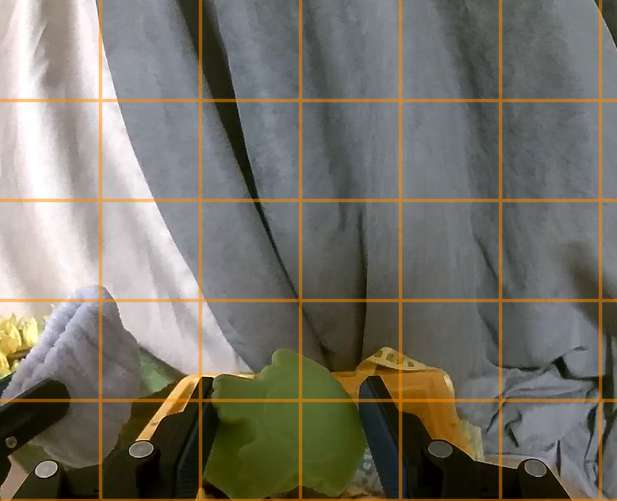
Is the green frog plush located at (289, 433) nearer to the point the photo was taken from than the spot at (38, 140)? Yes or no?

Yes

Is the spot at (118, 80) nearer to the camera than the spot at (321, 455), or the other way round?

The spot at (321, 455)

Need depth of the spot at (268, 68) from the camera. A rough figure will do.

~26 cm

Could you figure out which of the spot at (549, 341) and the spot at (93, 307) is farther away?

The spot at (549, 341)

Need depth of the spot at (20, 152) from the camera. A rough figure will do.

~32 cm

